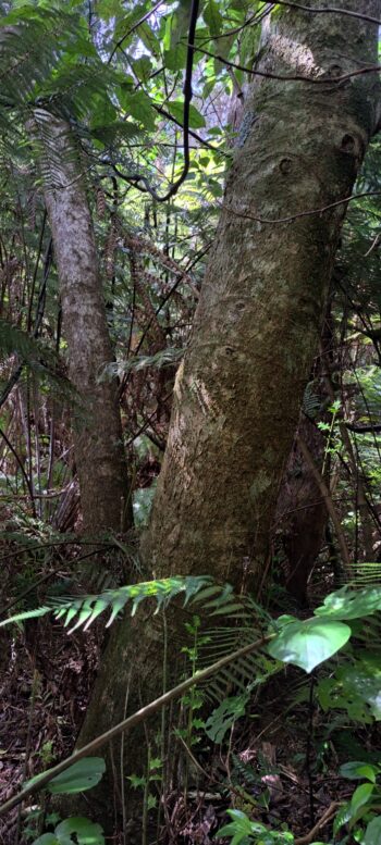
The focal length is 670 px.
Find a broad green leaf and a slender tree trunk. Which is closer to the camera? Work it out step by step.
Broad green leaf: at (309, 642), depth ≈ 102.3 cm
Slender tree trunk: at (86, 333), depth ≈ 240.8 cm
Comparison: 102.3 < 240.8
Answer: broad green leaf
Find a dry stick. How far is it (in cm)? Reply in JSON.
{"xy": [328, 504], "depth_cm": 210.6}
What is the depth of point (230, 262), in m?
1.806
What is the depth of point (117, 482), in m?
2.292
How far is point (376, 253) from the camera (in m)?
2.660
